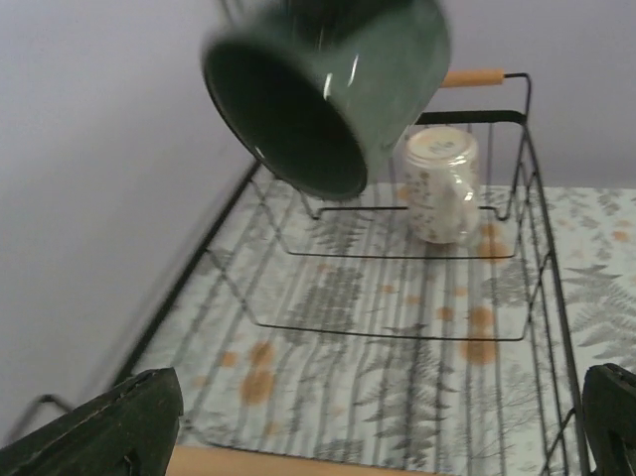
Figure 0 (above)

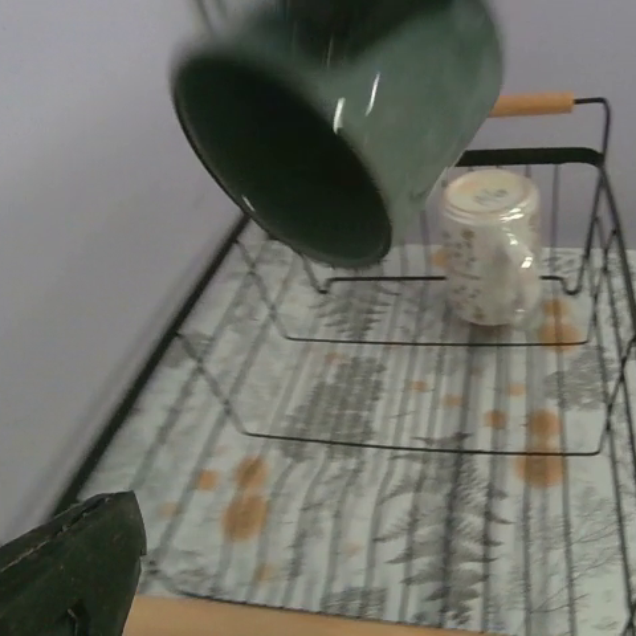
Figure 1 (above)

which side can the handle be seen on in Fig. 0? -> right
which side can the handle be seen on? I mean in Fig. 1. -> right
